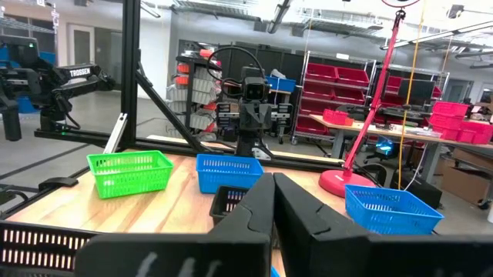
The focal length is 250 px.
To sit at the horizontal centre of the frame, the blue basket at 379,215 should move left.
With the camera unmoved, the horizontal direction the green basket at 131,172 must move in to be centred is right.
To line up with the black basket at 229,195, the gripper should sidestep left.
